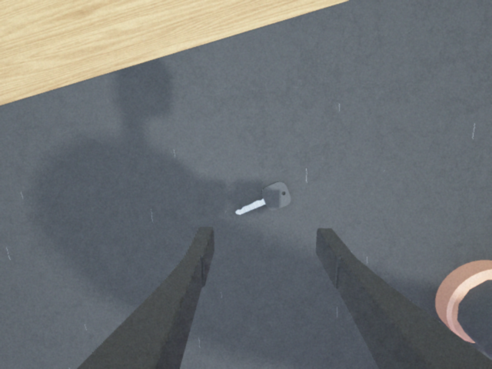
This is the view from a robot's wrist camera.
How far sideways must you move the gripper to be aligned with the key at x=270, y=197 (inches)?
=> Right: 0.5 inches
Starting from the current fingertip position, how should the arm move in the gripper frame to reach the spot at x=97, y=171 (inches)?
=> Left: 6.3 inches, then up: 1.1 inches, then forward: 3.9 inches
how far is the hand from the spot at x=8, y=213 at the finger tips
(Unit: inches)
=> 10.8 inches
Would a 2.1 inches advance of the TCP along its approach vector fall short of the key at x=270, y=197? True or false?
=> True
